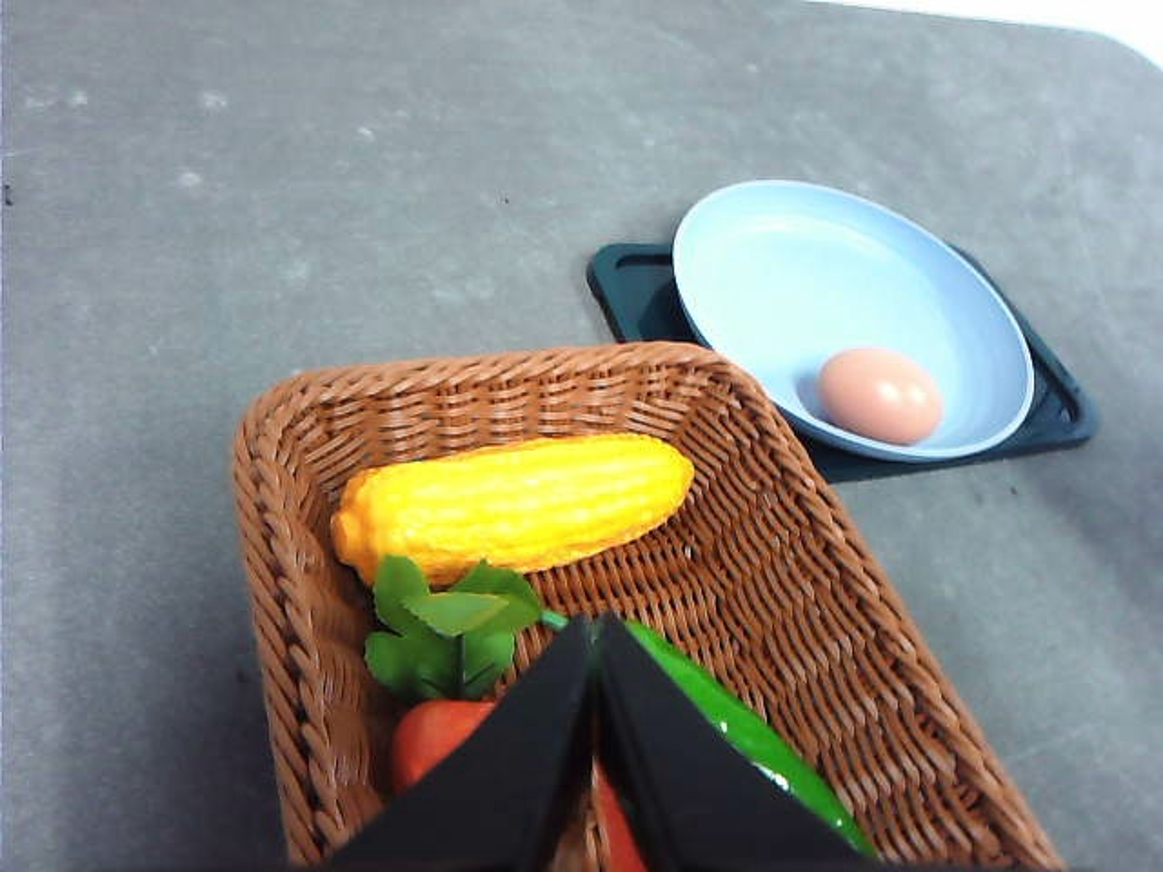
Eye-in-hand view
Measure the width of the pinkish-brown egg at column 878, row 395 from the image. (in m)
0.058 meters
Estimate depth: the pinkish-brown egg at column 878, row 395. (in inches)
15.2 inches
